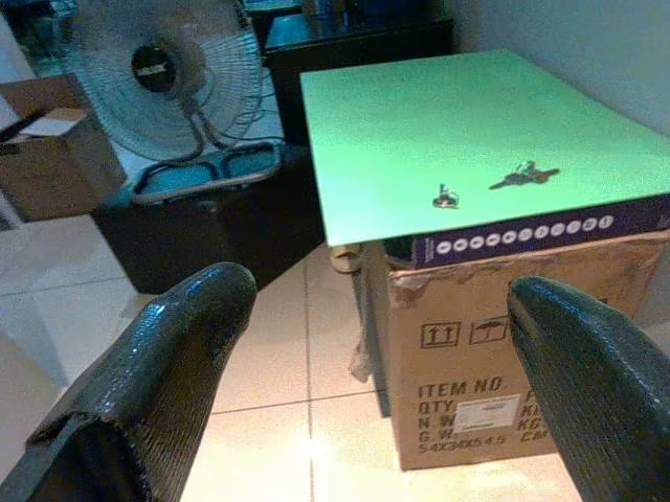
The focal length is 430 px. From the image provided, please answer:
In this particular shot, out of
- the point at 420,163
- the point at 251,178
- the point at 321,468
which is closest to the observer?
the point at 420,163

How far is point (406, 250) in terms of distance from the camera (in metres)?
0.46

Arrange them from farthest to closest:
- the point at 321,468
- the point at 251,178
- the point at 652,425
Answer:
1. the point at 251,178
2. the point at 321,468
3. the point at 652,425

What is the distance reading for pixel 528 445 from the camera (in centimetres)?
74.0

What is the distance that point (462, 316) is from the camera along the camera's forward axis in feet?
1.67

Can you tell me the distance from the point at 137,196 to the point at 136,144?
0.12 metres

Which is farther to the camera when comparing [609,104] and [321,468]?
[321,468]

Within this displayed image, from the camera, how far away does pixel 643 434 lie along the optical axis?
0.06 meters

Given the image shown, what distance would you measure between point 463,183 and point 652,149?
0.789 ft

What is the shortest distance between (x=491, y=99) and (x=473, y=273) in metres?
0.37

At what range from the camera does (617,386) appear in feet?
0.22

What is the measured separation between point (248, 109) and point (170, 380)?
3.407 feet

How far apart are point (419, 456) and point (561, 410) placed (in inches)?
29.52

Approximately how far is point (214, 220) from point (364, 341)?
17.49 inches

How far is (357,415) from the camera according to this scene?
87.3 cm

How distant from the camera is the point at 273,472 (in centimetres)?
81.3

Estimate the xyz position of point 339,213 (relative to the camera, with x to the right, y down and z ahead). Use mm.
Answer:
(0, -44, 480)

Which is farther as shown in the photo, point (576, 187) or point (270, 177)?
point (270, 177)

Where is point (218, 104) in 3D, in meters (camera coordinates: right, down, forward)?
(-0.289, -0.356, 1.014)

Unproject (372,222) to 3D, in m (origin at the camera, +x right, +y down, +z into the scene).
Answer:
(0.035, -0.033, 0.460)

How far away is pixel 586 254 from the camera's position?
0.47 meters

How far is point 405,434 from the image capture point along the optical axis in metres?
0.69
